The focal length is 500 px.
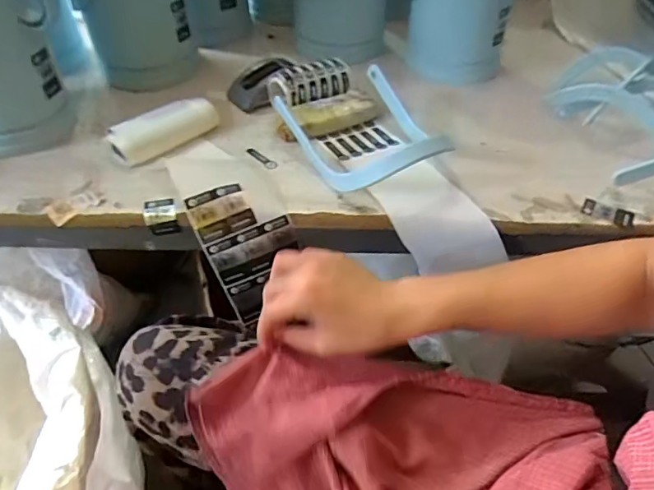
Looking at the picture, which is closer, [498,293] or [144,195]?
[498,293]

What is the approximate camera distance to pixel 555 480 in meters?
0.368

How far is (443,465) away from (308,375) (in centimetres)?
14.0

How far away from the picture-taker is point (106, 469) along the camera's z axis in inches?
19.30

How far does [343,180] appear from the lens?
1.846ft

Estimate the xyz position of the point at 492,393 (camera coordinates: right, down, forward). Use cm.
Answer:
(15.2, 13.7, 45.7)

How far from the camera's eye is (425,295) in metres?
0.414

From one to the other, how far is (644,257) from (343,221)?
0.944 ft

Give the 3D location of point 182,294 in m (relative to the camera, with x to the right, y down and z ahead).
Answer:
(-0.378, 0.130, 1.298)

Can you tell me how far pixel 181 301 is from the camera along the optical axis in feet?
4.288

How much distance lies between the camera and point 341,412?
422mm

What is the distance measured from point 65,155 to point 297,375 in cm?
41.8

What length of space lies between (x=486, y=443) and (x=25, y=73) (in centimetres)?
64.7

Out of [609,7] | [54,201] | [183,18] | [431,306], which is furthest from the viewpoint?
[609,7]

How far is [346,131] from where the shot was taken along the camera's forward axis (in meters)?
0.686

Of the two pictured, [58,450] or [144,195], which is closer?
[58,450]

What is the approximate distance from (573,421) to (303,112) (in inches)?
18.34

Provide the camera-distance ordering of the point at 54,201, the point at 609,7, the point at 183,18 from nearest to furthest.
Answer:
the point at 54,201 < the point at 183,18 < the point at 609,7

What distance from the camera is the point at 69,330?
20.84 inches

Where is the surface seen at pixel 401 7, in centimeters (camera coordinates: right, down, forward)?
(12.1, -39.0, 81.6)

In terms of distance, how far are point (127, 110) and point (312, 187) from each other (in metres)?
0.328

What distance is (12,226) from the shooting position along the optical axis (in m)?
0.552

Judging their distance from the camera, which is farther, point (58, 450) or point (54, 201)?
point (54, 201)
